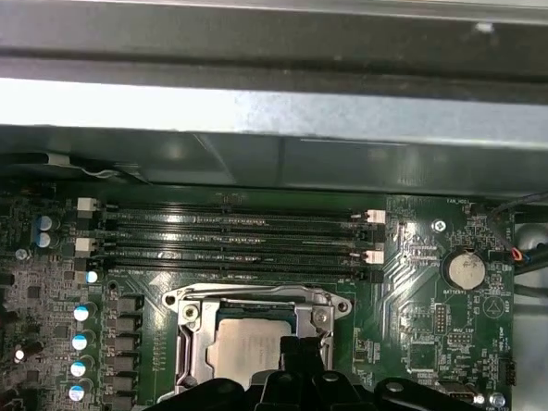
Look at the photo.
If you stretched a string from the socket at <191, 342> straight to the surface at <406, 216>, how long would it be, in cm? 13.6 centimetres
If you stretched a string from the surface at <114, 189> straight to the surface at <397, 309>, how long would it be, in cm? 16.9 centimetres
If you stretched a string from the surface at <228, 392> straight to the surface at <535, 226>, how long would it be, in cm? 21.0 centimetres
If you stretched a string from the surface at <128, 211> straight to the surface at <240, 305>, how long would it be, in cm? 7.9 centimetres
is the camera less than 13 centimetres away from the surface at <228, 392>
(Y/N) Y
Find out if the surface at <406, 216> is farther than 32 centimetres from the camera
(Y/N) N
